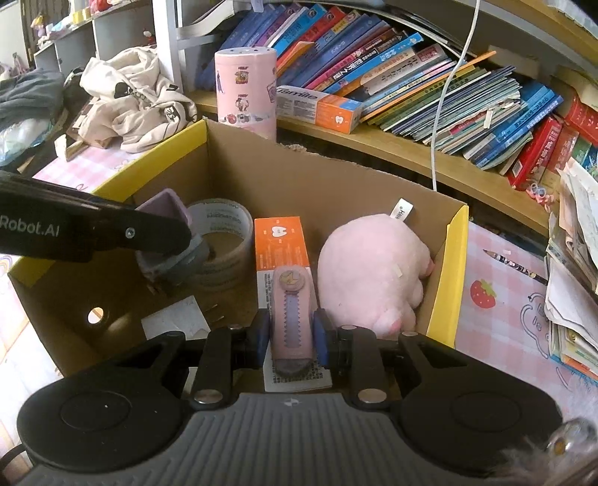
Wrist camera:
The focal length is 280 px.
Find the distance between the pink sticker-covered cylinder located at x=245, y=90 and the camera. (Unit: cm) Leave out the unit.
30.6
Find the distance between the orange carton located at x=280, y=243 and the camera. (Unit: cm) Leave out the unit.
21.9
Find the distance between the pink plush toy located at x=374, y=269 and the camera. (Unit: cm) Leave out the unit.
16.3
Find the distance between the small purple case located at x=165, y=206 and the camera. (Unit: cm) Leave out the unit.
15.4
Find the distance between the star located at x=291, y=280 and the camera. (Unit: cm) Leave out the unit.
17.3
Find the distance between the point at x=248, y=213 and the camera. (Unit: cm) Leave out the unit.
25.2
